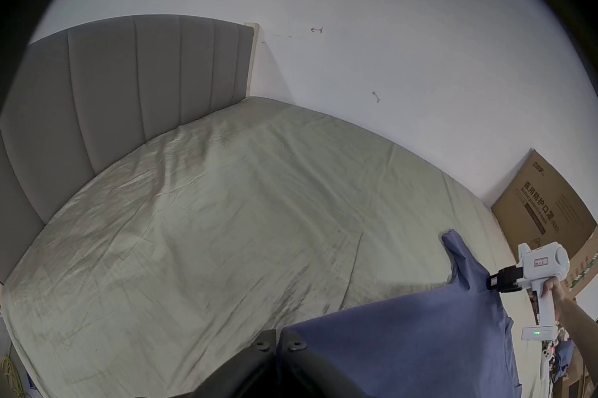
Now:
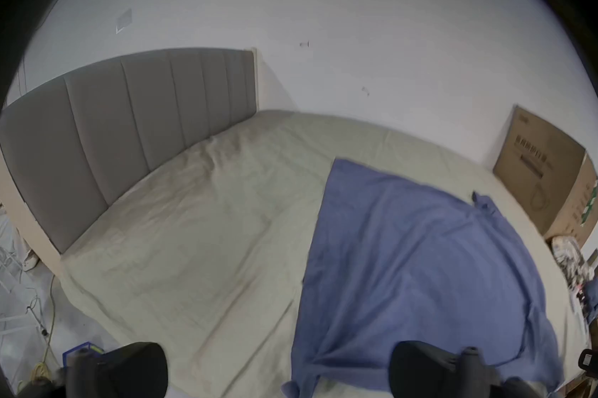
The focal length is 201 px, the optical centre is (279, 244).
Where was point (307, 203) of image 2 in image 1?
[275, 275]
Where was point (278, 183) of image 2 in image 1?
[241, 228]
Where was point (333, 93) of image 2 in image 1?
[338, 91]
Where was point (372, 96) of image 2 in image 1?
[382, 103]
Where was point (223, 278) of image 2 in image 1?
[152, 392]
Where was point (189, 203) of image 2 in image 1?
[120, 249]
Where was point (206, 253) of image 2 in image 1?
[132, 349]
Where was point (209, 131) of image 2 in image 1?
[179, 120]
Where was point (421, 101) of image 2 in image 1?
[436, 122]
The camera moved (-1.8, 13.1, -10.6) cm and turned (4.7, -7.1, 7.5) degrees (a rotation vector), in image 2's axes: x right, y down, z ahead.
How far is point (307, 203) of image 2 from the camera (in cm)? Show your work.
Same point in image 1: (275, 275)
Lens distortion: small
With the camera's turn undone = (275, 275) rotated by (-4.7, 7.1, -7.5) degrees = (305, 291)
Parallax in y = 291 - 203 = 88 px
Pixels from centre = 291 - 244 = 47 px
Depth = (focal length * move down - pixels from centre * move ahead) / parallax = (201 * 13.1 - 47 * (-10.6)) / 88 = (2633.1 - (-498.2)) / 88 = 3131.3 / 88 = 35.6 cm
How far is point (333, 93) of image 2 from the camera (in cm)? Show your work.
Same point in image 1: (338, 91)
Lens distortion: too large to triangulate
Depth ~ 83.5 cm
